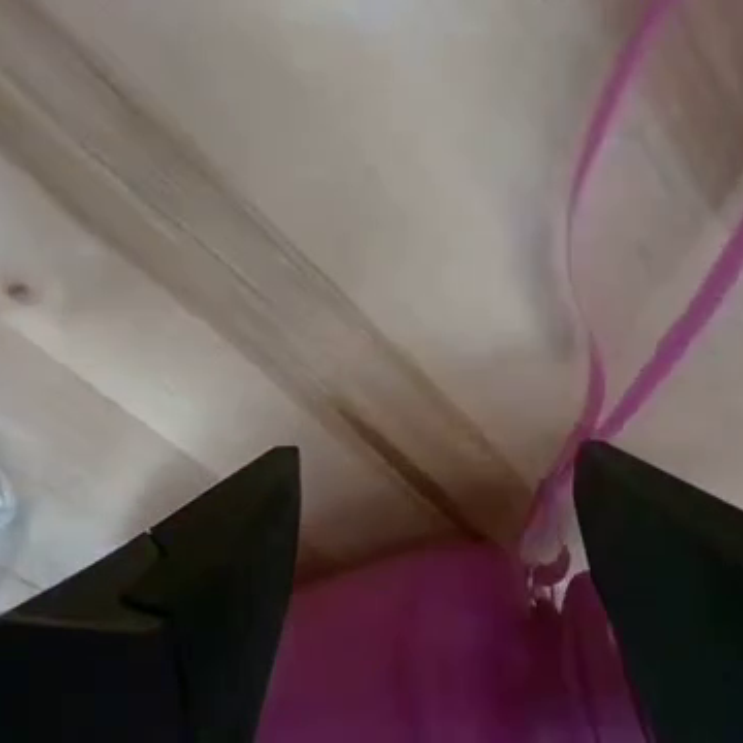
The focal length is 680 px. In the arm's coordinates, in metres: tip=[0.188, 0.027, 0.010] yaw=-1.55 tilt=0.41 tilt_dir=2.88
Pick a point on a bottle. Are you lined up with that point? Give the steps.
Bottle: pixel (413, 640)
Where the gripper would land: (460, 384)
Offset right in the picture ≈ -0.005 m
Offset up in the picture ≈ -0.035 m
Picture right, in the arm's axes = (cos(yaw), sin(yaw)) = (cos(-1.55), sin(-1.55)) = (0.021, -1.000)
Picture up, in the arm's axes = (-sin(yaw), cos(yaw)) = (1.000, 0.021)
Move = offset right × picture right + offset up × picture up = -0.005 × (0.021, -1.000) + (-0.035) × (1.000, 0.021) = (-0.035, 0.004) m
New position = tip + move = (0.188, 0.027) + (-0.035, 0.004) = (0.153, 0.031) m
Length of the move = √((-0.035)² + 0.004²) = 0.035 m
Lined up (within 0.02 m)? 0.035 ≥ 0.02, so no
